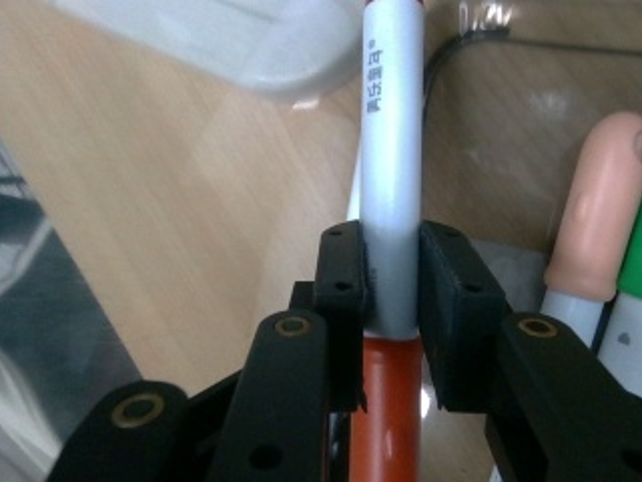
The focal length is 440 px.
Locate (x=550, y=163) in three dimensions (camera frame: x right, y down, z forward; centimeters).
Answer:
(6.9, -2.3, 12.7)

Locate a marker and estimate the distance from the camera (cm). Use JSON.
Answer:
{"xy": [390, 151], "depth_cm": 9.7}

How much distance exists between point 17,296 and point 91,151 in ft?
0.280

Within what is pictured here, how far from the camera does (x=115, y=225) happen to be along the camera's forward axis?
0.191 metres

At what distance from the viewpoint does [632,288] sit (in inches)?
4.17

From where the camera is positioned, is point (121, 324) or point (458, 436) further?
point (121, 324)

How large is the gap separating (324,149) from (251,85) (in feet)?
0.110

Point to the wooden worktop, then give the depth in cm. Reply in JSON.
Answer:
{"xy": [153, 201], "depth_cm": 18.3}

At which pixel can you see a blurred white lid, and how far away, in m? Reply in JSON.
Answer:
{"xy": [223, 39], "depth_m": 0.155}

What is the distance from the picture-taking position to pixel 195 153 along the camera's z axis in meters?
0.173

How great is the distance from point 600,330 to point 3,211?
25.3 centimetres

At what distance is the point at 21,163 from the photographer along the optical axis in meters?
0.208

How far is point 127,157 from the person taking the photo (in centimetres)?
18.6

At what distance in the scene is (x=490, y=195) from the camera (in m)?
0.134

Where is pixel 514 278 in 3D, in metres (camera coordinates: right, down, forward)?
(0.061, 0.012, 0.133)

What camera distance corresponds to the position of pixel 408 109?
0.316 feet

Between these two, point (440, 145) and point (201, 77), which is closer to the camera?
point (440, 145)

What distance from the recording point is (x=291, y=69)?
0.145 meters

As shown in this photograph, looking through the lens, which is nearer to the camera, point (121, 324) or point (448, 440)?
point (448, 440)

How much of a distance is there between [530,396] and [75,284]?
0.202 meters
